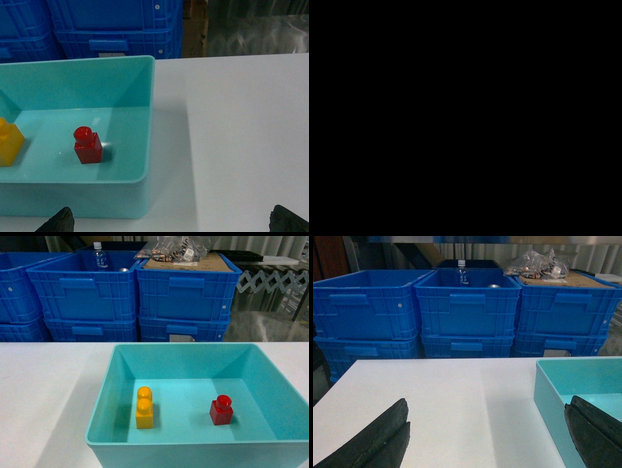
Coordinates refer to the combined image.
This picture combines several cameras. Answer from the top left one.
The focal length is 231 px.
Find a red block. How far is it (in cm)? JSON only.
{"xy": [87, 146], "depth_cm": 33.1}
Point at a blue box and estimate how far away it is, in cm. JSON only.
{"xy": [133, 190], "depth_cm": 22.7}
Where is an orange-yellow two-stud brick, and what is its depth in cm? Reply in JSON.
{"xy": [0, 142], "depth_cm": 34.4}
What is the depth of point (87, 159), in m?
0.344
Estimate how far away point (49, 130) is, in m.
0.404
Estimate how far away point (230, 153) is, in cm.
35.1
